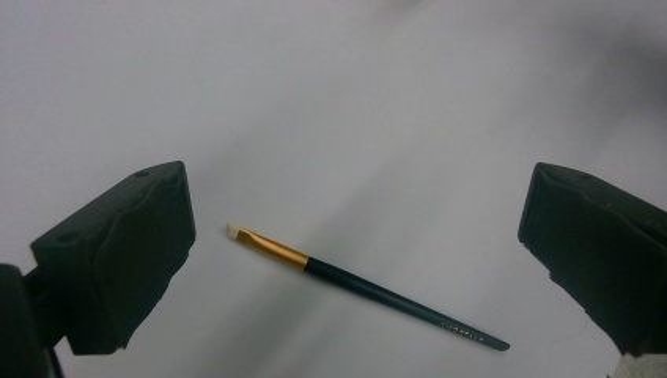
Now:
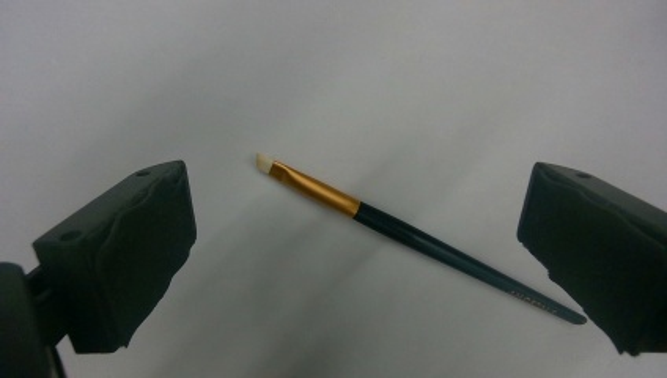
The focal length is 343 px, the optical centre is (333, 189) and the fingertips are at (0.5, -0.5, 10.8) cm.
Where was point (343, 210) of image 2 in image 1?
[295, 263]
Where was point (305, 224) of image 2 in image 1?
[266, 279]
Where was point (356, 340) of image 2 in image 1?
out of view
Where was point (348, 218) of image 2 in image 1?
[300, 270]
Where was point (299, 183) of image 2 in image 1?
[260, 244]
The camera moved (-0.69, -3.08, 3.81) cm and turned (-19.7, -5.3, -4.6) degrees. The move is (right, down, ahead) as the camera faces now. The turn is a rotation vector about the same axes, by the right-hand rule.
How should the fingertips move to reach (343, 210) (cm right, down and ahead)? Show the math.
Match in image 1: (295, 263)
Lens distortion: small
With the camera's turn undone = (295, 263) rotated by (19.7, 5.3, 4.6) degrees = (326, 142)
Disparity in y = 142 - 210 = -68 px
Pixels from centre = 142 - 189 = -47 px
Depth = (focal length * move down - pixels from centre * move ahead) / disparity = (343 * (-3.08) - (-47) * 3.81) / (-68) = (-1056.44 - (-179.07)) / (-68) = -877.37 / (-68) = 12.9 cm
Right of the camera = (x - centre x) * depth / focal length = (343 - 333) * 12.9 / 343 = 0.4 cm
Down from the camera = (y - centre y) * depth / focal length = (210 - 189) * 12.9 / 343 = 0.8 cm
Offset = (right, down, depth) - fingertips = (0.4, 0.8, 12.9) - (0.5, -0.5, 10.8) = (-0.1, 1.3, 2.1) cm
Is that point where the fingertips would close? no
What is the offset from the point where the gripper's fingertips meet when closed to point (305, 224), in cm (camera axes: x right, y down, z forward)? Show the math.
Match in image 1: (266, 279)
Lens distortion: small
With the camera's turn undone = (266, 279) rotated by (19.7, 5.3, 4.6) degrees = (298, 154)
Disparity in y = 154 - 224 = -70 px
Pixels from centre = 154 - 189 = -35 px
Depth = (focal length * move down - pixels from centre * move ahead) / disparity = (343 * (-3.08) - (-35) * 3.81) / (-70) = (-1056.44 - (-133.35)) / (-70) = -923.09 / (-70) = 13.2 cm
Right of the camera = (x - centre x) * depth / focal length = (305 - 333) * 13.2 / 343 = -1.1 cm
Down from the camera = (y - centre y) * depth / focal length = (224 - 189) * 13.2 / 343 = 1.3 cm
Offset = (right, down, depth) - fingertips = (-1.1, 1.3, 13.2) - (0.5, -0.5, 10.8) = (-1.6, 1.8, 2.4) cm
Is that point where the fingertips would close? no
